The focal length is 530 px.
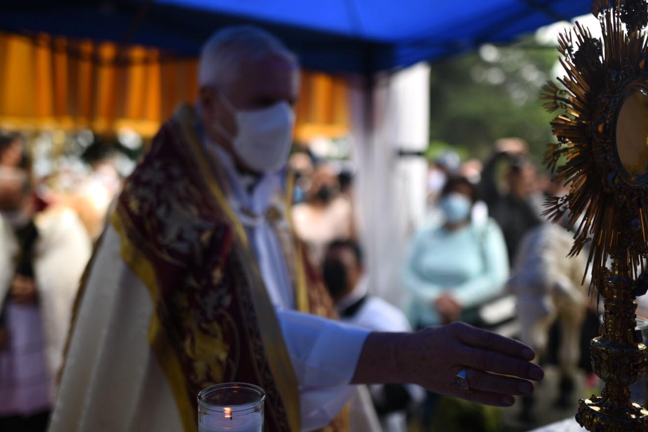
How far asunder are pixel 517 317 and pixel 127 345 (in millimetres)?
3434

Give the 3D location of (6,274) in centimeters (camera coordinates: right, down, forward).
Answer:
(-219, 40, 362)

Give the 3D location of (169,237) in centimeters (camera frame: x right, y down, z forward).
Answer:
(-40, 5, 135)

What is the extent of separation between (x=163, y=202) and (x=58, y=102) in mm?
2934

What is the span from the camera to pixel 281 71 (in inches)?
66.6

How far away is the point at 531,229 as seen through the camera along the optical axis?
438 centimetres

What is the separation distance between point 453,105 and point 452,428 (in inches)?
993

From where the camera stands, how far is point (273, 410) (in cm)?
127

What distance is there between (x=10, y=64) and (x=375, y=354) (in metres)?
3.53

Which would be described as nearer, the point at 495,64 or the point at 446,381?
the point at 446,381

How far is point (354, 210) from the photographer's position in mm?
5005

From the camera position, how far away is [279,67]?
1690 mm

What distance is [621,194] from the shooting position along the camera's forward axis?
37.0 inches

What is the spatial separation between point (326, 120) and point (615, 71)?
4.10 meters

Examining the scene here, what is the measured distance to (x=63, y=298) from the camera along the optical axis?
375 centimetres

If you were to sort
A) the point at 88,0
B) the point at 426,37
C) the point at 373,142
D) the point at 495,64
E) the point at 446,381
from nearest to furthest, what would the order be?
the point at 446,381 < the point at 88,0 < the point at 426,37 < the point at 373,142 < the point at 495,64

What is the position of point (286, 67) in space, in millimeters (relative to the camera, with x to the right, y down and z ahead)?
(-121, -481, 1711)

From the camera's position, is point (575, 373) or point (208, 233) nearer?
point (208, 233)

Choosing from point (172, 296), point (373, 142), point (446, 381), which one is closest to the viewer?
point (446, 381)

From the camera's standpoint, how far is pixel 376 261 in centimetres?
496

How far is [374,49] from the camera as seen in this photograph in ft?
14.7

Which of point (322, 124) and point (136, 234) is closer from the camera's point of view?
point (136, 234)

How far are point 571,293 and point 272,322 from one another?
3184 millimetres
